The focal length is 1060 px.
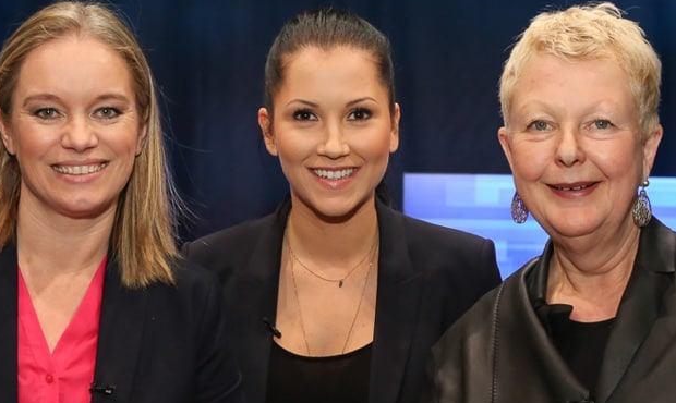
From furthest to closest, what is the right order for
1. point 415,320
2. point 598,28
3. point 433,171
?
point 433,171 > point 415,320 > point 598,28

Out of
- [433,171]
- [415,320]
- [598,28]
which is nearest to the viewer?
[598,28]

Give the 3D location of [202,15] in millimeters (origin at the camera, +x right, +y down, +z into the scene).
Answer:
(-652, -893, 5111)

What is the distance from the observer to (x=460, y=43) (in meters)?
5.07

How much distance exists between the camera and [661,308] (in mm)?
2362

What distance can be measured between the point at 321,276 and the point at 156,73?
7.47 ft

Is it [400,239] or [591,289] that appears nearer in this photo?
[591,289]

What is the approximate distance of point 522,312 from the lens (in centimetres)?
253

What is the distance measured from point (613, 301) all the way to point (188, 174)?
3.03 metres

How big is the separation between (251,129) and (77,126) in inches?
103

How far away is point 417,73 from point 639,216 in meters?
2.71

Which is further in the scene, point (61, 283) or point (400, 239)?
point (400, 239)

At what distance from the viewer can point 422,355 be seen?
2.96m

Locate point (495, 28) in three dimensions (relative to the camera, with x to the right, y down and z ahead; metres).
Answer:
(0.75, -0.82, 5.07)

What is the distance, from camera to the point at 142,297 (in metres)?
2.63

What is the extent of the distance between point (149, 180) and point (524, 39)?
3.34 ft

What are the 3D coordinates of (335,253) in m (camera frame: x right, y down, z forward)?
(-0.01, 0.15, 3.18)

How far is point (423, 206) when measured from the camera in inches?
202

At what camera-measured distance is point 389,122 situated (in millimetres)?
3082

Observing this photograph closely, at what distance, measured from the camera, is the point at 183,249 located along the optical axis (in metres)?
3.21

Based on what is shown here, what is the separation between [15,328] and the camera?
8.17 ft

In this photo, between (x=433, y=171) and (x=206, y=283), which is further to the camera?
(x=433, y=171)

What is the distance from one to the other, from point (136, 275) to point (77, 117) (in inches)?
16.7
